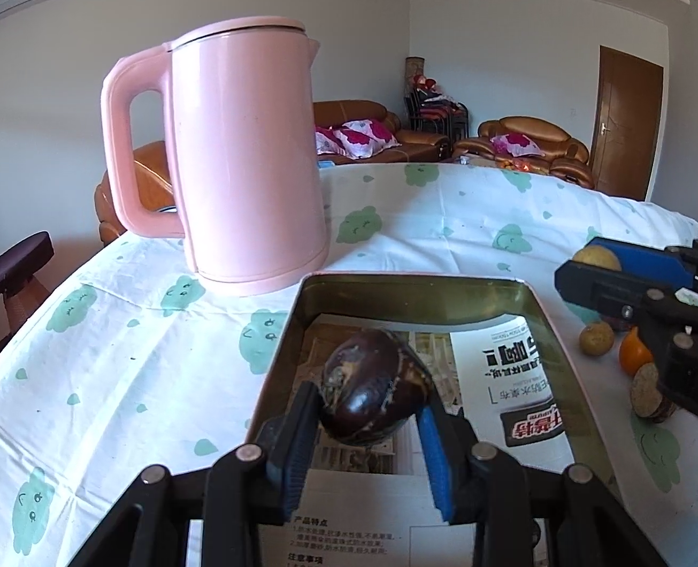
The distance from the camera to the white patterned tablecloth at (109, 349) exceeds that to the paper-lined metal tin at (547, 330) by 5.2 centimetres.
The distance between the lens and pixel (503, 158) is 277.5 centimetres.
The camera sees the tall pink kettle at (248, 156) at a depth of 22.8 centimetres.
The camera is separated from the dark purple wrinkled fruit at (371, 386) by 9.6 centimetres.
Of the two, pixel (460, 542) and pixel (608, 173), the farther is pixel (608, 173).
The estimated distance from pixel (289, 217) to the tall pink kettle at (248, 156) is 6.3 centimetres.
